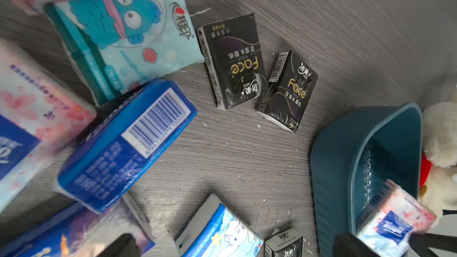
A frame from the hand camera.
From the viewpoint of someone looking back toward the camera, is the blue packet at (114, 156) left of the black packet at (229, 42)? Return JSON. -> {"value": "no"}
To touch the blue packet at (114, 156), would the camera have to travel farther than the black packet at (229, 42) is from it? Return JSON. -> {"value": "no"}
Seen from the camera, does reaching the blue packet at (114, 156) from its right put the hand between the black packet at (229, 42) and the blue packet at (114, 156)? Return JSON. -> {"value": "yes"}
